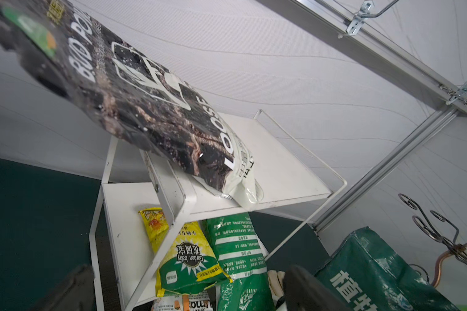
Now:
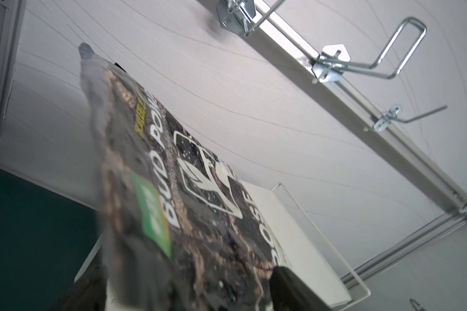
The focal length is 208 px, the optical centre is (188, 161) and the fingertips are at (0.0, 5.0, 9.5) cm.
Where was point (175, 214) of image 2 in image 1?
[93, 76]
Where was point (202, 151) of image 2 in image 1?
[147, 60]
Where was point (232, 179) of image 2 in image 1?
[184, 87]
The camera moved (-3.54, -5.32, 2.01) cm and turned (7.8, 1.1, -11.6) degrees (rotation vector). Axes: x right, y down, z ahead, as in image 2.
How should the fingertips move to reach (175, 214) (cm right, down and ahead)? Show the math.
Same point in image 1: (93, 76)
Lens distortion: small
Corrected for the turn = (93, 76) rotated by (-7.8, -1.1, 11.6) degrees = (109, 90)
Shift in y = 90 − 214 = -124 px
Pixels from centre = 90 − 161 = -71 px
Depth = (focal length × move down − pixels from centre × move ahead) ÷ shift = (208 × (-5.32) − (-71) × 2.01) ÷ (-124) = (-1106.56 − (-142.71)) ÷ (-124) = -963.85 ÷ (-124) = 7.8 cm
Right of the camera = (x − centre x) × depth ÷ focal length = (175 − 188) × 7.8 ÷ 208 = -0.5 cm
Down from the camera = (y − centre y) × depth ÷ focal length = (214 − 161) × 7.8 ÷ 208 = 2.0 cm
From the fingertips = (right, down, depth) − fingertips = (-0.5, 2.0, 7.8) − (0.0, 5.0, 9.5) = (-0.5, -3.0, -1.7) cm
Between the fingers? no
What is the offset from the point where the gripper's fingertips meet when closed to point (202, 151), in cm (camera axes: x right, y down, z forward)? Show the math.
Same point in image 1: (147, 60)
Lens distortion: small, but non-square pixels can throw off triangulation
Depth by eye ≈ 15.7 cm
Right of the camera = (x − centre x) × depth ÷ focal length = (202 − 188) × 15.7 ÷ 208 = 1.1 cm
Down from the camera = (y − centre y) × depth ÷ focal length = (151 − 161) × 15.7 ÷ 208 = -0.8 cm
From the fingertips = (right, down, depth) − fingertips = (1.1, -0.8, 15.7) − (0.0, 5.0, 9.5) = (1.1, -5.8, 6.2) cm
Between the fingers? no
